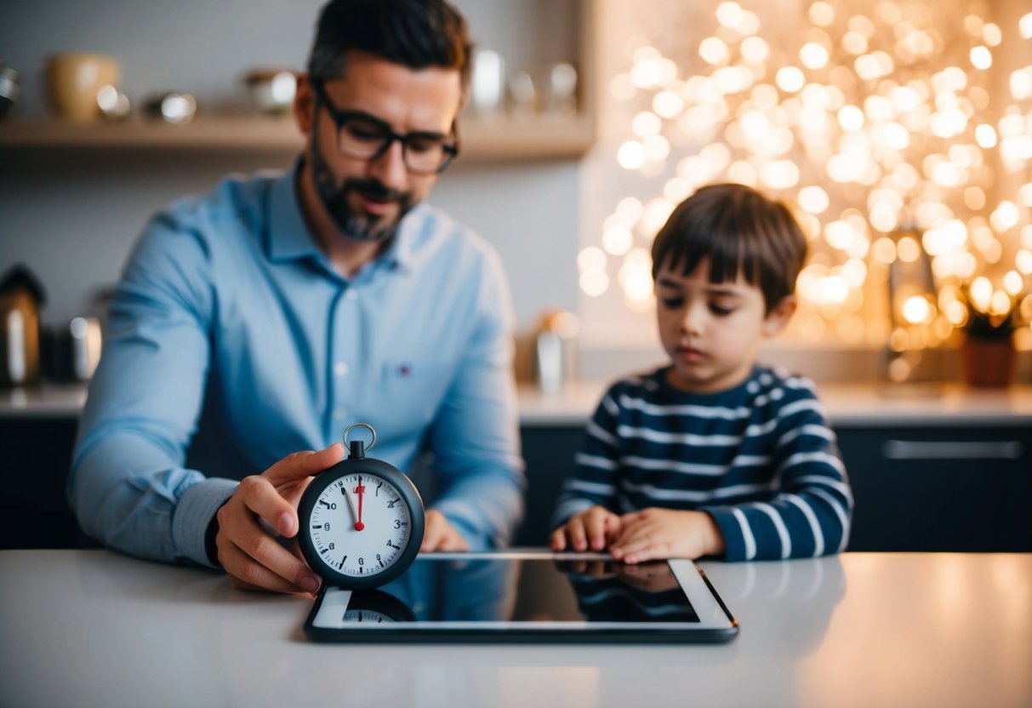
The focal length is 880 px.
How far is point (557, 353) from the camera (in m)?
2.676
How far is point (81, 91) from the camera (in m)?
2.537
